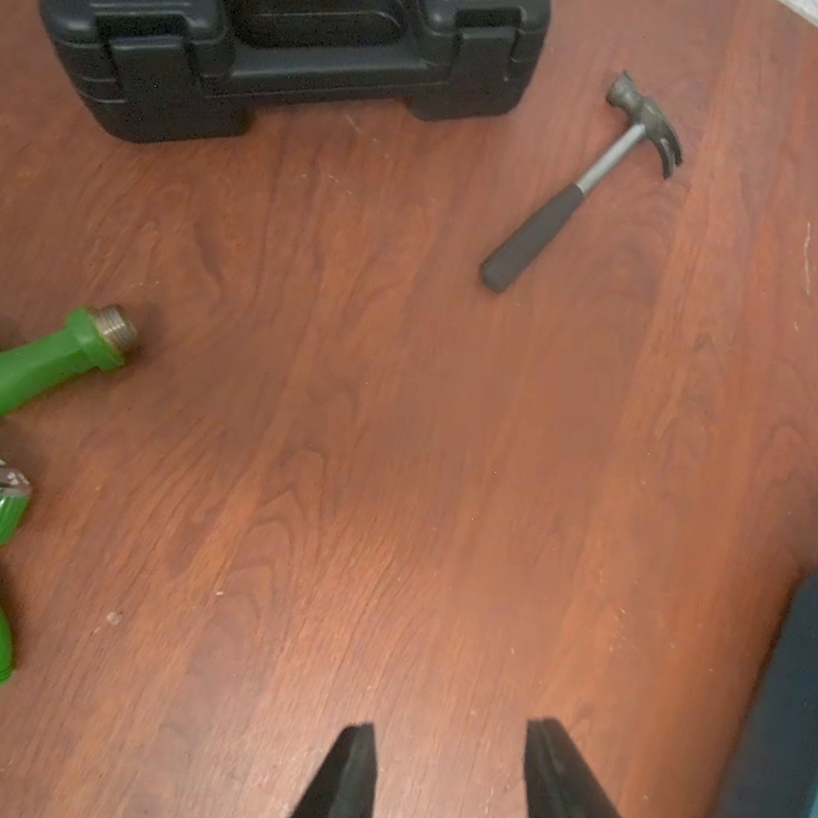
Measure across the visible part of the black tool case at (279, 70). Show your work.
Actual size: about 22.6 cm
Edges: (66, 70), (533, 70)
Size in pixels = 533 - 66 = 467 px
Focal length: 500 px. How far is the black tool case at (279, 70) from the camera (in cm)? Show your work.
Distance = focal length * actual size / size in pixels = 500 * 22.6 / 467 = 24.2 cm
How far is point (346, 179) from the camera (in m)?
0.285
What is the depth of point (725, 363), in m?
0.324
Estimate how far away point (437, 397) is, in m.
0.278
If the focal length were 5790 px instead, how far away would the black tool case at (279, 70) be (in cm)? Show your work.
Distance = focal length * actual size / size in pixels = 5790 * 22.6 / 467 = 280.2 cm
